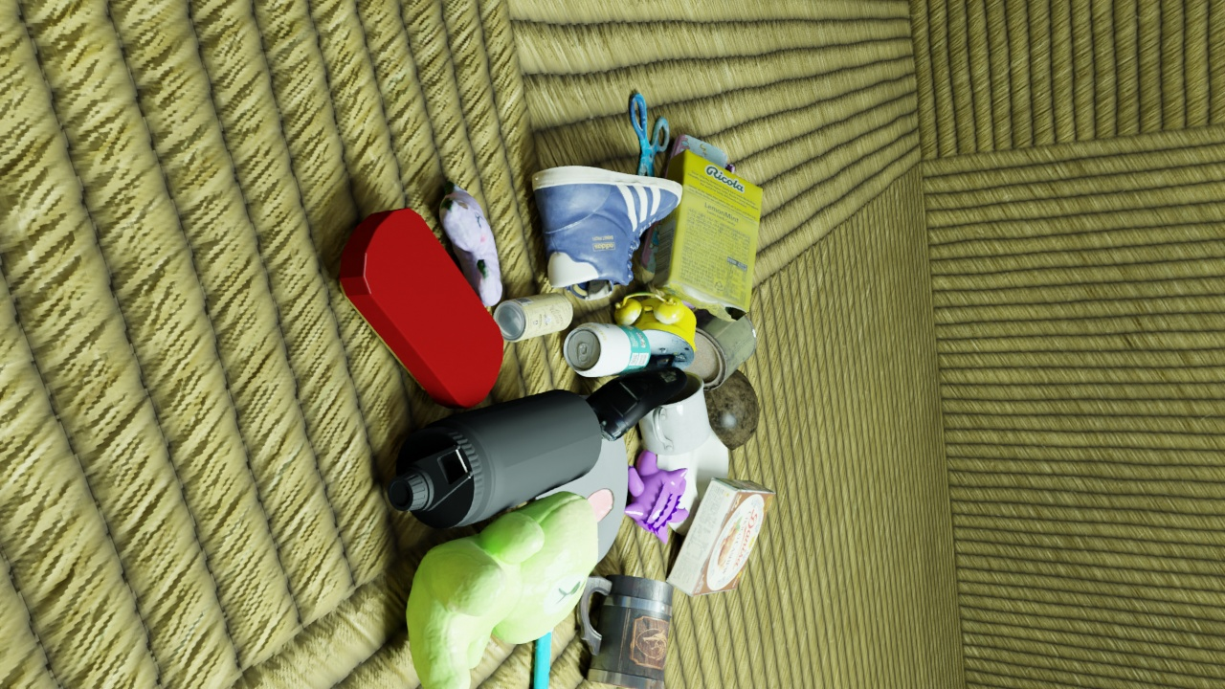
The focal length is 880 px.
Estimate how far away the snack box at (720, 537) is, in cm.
112.6
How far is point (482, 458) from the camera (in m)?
0.680
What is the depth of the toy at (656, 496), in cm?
100.4
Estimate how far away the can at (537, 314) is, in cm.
81.7
